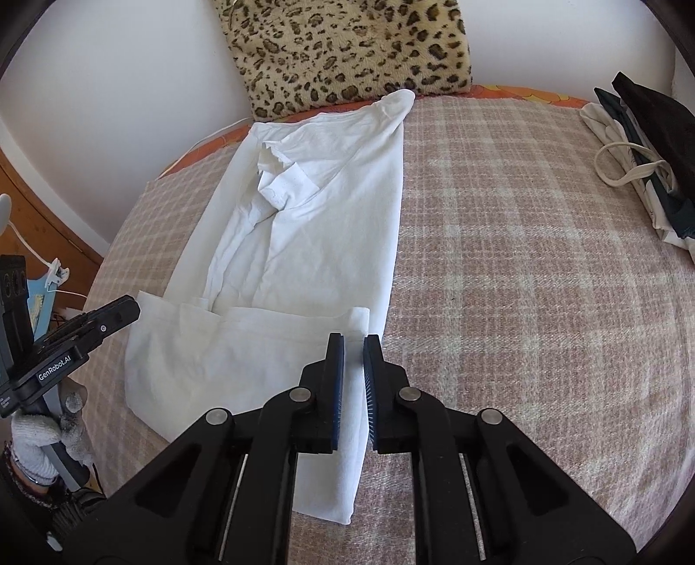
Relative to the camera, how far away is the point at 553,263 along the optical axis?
0.458ft

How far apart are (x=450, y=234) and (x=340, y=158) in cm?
13.5

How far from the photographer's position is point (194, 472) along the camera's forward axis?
0.142 feet

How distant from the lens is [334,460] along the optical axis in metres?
0.11

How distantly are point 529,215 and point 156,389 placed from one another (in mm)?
318

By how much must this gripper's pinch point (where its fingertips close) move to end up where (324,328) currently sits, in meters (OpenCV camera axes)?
(-0.015, -0.006, 0.017)

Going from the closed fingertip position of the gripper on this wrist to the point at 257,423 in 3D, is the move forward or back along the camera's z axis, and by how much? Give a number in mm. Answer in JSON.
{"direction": "back", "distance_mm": 61}

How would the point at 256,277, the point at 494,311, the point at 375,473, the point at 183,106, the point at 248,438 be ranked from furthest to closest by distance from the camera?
the point at 183,106
the point at 256,277
the point at 494,311
the point at 375,473
the point at 248,438

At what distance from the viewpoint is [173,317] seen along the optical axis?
0.18m

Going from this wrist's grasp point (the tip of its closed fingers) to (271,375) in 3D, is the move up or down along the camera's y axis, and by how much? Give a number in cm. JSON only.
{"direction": "down", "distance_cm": 2.3}

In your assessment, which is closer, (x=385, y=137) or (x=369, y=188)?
(x=369, y=188)

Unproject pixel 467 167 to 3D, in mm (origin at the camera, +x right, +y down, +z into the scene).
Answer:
(102, -92, 203)

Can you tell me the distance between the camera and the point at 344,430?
114 millimetres

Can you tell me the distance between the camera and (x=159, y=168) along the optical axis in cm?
61.9

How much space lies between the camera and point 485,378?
0.12m

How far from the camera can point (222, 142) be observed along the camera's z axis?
43.2cm

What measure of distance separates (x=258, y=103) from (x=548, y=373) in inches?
20.06

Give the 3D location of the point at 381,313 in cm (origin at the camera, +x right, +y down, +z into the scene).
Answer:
(1.8, 2.3, 15.4)

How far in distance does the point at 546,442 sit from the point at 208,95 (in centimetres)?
70.5

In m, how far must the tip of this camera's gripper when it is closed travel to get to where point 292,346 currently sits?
0.04

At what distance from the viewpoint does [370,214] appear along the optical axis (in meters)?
0.20

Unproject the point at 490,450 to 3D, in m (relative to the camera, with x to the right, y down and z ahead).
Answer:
(0.037, 0.046, 0.051)

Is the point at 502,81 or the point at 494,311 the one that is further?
the point at 502,81

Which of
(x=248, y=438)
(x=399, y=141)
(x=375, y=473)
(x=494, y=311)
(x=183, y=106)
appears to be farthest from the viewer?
(x=183, y=106)

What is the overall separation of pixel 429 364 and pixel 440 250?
0.07 m

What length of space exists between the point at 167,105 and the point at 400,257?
0.67 m

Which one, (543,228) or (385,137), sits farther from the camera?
(385,137)
